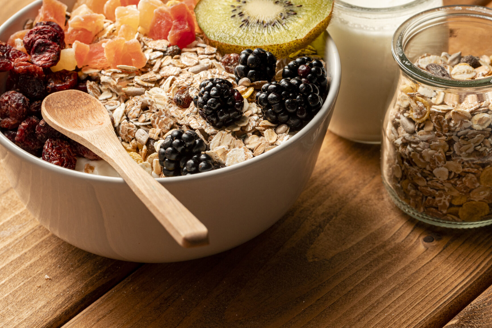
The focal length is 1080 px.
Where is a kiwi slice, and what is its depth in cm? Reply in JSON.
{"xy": [263, 10], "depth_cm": 46.9}
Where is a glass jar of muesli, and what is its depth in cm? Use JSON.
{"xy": [460, 117], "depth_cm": 42.3}
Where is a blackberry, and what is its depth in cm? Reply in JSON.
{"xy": [290, 101], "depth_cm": 41.4}
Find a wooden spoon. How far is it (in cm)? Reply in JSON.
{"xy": [111, 150], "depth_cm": 40.5}
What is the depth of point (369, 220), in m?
0.451
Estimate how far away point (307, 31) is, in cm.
45.3
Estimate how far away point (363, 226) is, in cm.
44.8
